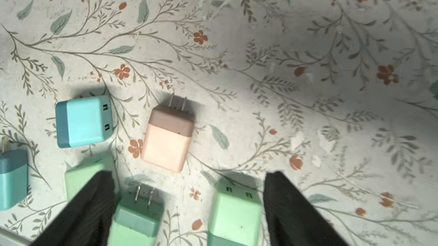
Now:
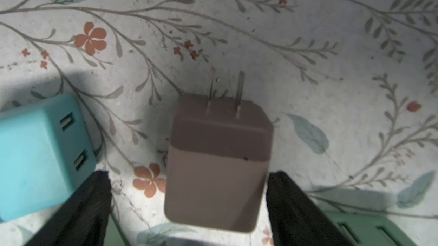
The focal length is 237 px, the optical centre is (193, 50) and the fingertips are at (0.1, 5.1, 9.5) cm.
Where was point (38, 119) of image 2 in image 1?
[96, 101]
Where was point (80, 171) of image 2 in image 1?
[106, 131]
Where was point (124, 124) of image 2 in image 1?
[129, 116]
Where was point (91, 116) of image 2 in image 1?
[115, 109]
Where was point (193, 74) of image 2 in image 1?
[166, 96]
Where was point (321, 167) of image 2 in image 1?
[224, 157]
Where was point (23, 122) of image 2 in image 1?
[89, 101]
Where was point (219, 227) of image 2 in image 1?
[164, 167]
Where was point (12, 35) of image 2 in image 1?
[87, 64]
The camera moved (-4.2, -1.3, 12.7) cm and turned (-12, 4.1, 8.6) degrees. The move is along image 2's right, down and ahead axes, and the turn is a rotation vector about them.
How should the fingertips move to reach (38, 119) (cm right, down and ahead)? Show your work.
In image 1: (96, 101)
Lens distortion: small
Corrected for the turn = (96, 101) rotated by (12, -4.1, -8.6) degrees = (84, 67)
Shift in y = 67 − 119 = -52 px
Pixels from centre = 67 − 50 = 17 px
Depth = (focal length × move down − pixels from centre × move ahead) / shift = (237 × (-1.3) − 17 × 12.7) / (-52) = (-308.1 − 215.9) / (-52) = -524 / (-52) = 10.1 cm
Right of the camera = (x − centre x) × depth / focal length = (38 − 193) × 10.1 / 237 = -6.6 cm
Down from the camera = (y − centre y) × depth / focal length = (119 − 50) × 10.1 / 237 = 2.9 cm
From the fingertips = (right, down, depth) − fingertips = (-6.6, 2.9, 10.1) − (0.1, 5.1, 9.5) = (-6.7, -2.2, 0.6) cm
Between the fingers? no
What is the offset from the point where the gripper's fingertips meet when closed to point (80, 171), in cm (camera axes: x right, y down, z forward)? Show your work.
In image 1: (106, 131)
Lens distortion: small
Corrected for the turn = (106, 131) rotated by (12, -4.1, -8.6) degrees = (101, 93)
Shift in y = 93 − 171 = -78 px
Pixels from centre = 93 − 50 = 43 px
Depth = (focal length × move down − pixels from centre × move ahead) / shift = (237 × (-1.3) − 43 × 12.7) / (-78) = (-308.1 − 546.1) / (-78) = -854.2 / (-78) = 11.0 cm
Right of the camera ≈ -5.2 cm
Down from the camera ≈ 5.2 cm
From the fingertips = (right, down, depth) − fingertips = (-5.2, 5.2, 11.0) − (0.1, 5.1, 9.5) = (-5.3, 0.1, 1.5) cm
Between the fingers? no
